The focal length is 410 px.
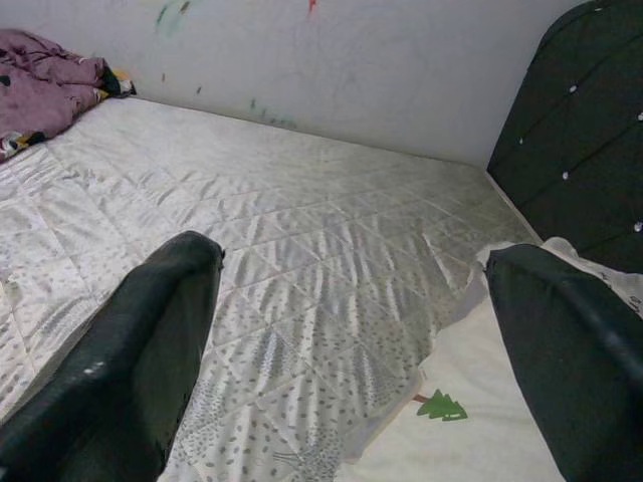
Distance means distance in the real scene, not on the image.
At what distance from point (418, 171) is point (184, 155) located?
687mm

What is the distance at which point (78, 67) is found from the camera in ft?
4.028

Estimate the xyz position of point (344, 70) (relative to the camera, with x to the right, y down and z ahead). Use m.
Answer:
(0.072, -0.530, 1.282)

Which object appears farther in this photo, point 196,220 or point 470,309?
point 196,220

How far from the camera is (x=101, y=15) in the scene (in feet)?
4.075

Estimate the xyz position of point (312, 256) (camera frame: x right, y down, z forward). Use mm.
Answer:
(-16, 34, 790)

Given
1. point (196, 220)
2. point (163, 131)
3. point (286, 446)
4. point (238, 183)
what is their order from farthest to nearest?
point (163, 131) → point (238, 183) → point (196, 220) → point (286, 446)

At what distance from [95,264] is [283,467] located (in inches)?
17.26

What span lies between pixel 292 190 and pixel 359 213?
174mm

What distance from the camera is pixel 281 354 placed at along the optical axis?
0.579 meters

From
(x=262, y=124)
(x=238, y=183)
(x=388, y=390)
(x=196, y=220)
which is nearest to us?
(x=388, y=390)

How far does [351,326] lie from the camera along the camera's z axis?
0.652 metres

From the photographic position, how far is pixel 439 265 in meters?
0.850

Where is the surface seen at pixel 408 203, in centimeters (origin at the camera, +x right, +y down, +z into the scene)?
(22.7, -9.3, 106.4)

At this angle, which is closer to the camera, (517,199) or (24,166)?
(24,166)

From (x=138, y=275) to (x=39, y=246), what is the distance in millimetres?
739

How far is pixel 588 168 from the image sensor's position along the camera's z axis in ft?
3.001

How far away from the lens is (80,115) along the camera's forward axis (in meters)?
1.133

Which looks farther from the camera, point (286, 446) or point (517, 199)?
point (517, 199)

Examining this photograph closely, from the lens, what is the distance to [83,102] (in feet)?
3.779

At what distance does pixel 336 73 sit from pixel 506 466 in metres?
1.181

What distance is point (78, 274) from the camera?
25.00 inches

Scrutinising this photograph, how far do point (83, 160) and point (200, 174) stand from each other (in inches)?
10.20
